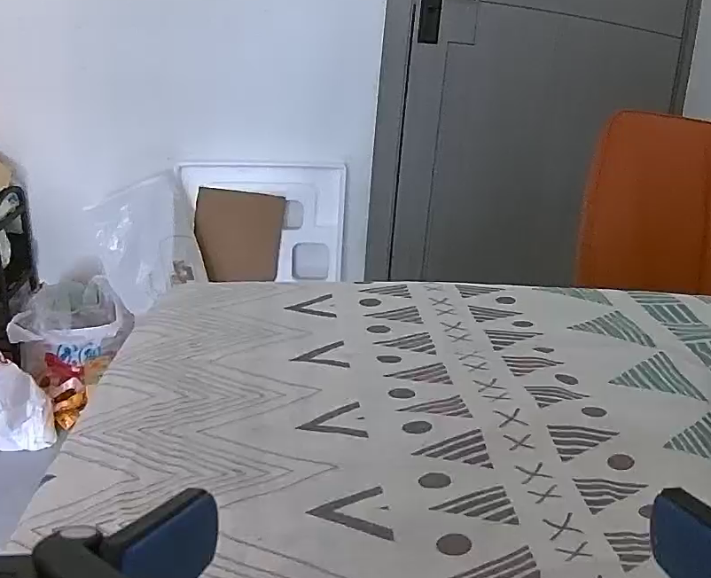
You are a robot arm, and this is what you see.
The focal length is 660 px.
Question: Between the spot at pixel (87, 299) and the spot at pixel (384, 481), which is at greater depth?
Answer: the spot at pixel (87, 299)

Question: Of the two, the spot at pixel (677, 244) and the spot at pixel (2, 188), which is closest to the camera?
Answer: the spot at pixel (677, 244)

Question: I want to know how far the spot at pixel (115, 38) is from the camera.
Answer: 159 cm

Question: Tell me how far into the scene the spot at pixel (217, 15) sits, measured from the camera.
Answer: 159 cm

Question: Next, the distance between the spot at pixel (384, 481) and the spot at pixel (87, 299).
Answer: 148 cm

